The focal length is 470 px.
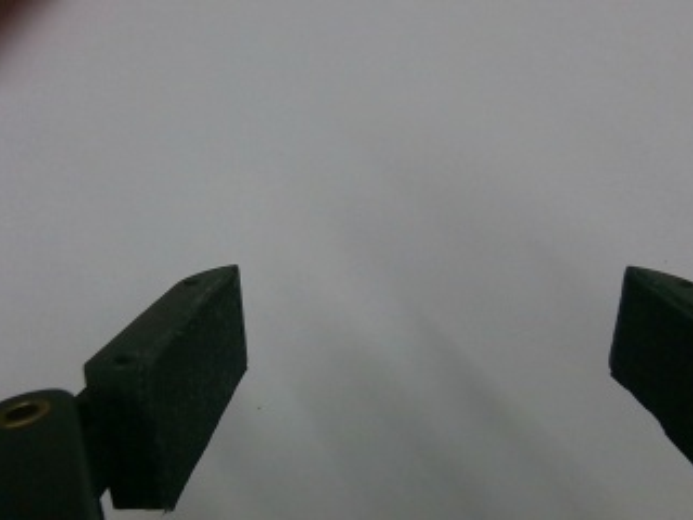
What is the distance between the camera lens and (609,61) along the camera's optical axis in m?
0.218

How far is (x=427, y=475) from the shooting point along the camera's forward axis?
11.9cm

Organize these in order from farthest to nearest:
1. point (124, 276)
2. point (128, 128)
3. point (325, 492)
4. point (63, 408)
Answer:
point (128, 128) > point (124, 276) > point (325, 492) > point (63, 408)

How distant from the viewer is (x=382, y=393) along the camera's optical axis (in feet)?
0.420

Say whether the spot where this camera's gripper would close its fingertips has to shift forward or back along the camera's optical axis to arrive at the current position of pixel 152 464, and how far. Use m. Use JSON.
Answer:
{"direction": "back", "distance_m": 0.043}

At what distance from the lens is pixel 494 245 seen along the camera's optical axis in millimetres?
157

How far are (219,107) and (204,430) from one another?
0.411 ft

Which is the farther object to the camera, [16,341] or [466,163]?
[466,163]

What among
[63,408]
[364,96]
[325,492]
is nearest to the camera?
[63,408]

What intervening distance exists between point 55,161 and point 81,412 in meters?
0.115

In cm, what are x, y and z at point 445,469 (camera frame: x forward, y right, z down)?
(12.0, 2.6, 5.4)

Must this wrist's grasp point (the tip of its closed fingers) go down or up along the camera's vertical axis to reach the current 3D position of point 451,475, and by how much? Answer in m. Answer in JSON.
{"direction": "down", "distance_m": 0.049}

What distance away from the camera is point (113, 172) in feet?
0.506

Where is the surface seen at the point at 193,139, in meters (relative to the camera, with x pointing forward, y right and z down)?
(0.164, -0.051, -0.041)

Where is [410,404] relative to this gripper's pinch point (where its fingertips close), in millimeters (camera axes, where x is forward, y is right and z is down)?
(16, -1, 33)

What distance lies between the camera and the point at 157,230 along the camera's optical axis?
0.145 m

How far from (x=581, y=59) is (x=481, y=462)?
19.3cm

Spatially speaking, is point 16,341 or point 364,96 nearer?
point 16,341

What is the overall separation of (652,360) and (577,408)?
59 millimetres

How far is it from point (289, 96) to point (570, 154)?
0.114 metres

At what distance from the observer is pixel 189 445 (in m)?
0.076

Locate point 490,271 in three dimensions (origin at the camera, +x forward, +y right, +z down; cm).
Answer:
(15.1, 4.8, 0.4)

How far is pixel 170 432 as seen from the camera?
7.0cm

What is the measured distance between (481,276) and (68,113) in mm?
147

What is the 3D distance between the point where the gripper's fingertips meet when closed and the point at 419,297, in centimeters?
3.3

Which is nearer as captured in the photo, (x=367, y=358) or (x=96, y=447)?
(x=96, y=447)

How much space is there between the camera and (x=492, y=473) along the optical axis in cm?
12.0
